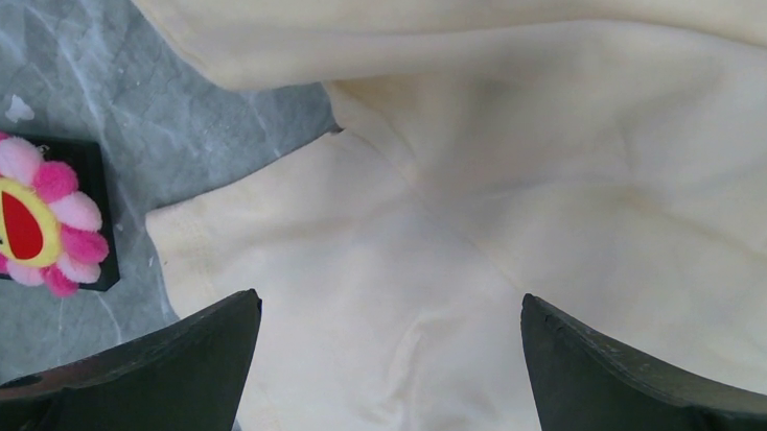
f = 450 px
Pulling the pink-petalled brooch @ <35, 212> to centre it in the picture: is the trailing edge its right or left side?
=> left
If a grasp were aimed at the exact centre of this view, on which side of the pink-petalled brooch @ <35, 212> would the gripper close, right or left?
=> right
